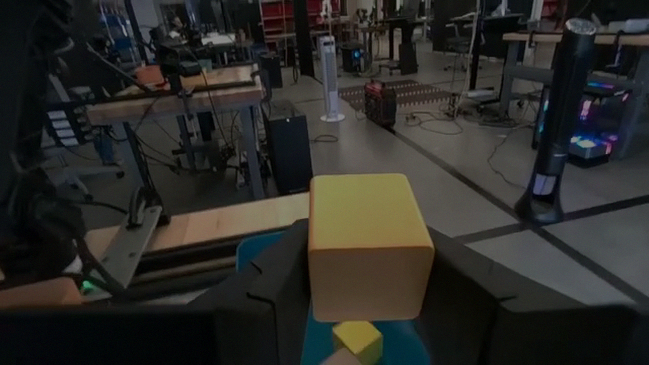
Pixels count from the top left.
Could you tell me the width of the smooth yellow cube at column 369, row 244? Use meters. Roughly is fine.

That'd be about 0.03 m.

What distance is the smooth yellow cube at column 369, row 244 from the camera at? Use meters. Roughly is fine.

Its depth is about 0.08 m.

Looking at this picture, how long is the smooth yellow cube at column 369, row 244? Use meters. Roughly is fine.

Approximately 0.04 m.

